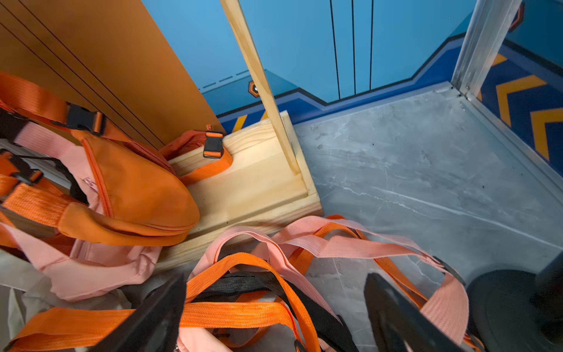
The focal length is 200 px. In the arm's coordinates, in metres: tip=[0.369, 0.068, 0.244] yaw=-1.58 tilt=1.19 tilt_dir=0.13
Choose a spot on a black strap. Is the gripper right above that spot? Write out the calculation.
Black strap: at (239, 282)
Spot straight below the gripper: (328, 324)
Gap right in the picture ≈ -0.121 m
Gap up in the picture ≈ 0.048 m
Picture right, in the arm's axes = (cos(yaw), sin(yaw)) = (cos(-1.58), sin(-1.58)) = (-0.009, -1.000)
Picture up, in the arm's axes = (-sin(yaw), cos(yaw)) = (1.000, -0.009)
Move = gap right * picture right + gap up * picture up = -0.121 * (-0.009, -1.000) + 0.048 * (1.000, -0.009) = (0.049, 0.121) m
New position = tip + move = (0.369, 0.068) + (0.049, 0.121) = (0.418, 0.189) m
Length of the move = sqrt(0.049^2 + 0.121^2) = 0.131 m
Lined up (within 0.02 m)? 0.131 >= 0.02, so no
